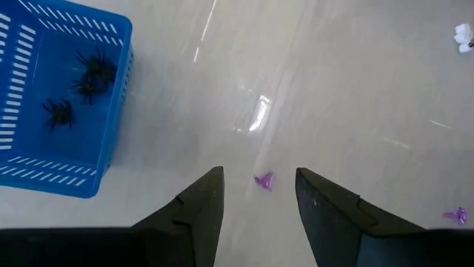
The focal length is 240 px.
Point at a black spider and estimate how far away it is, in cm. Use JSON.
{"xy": [86, 84], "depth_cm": 24.0}
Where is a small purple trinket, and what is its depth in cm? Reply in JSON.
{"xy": [458, 215], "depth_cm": 31.5}
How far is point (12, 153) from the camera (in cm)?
22.8
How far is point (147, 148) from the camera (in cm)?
25.6
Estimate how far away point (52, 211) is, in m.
0.245
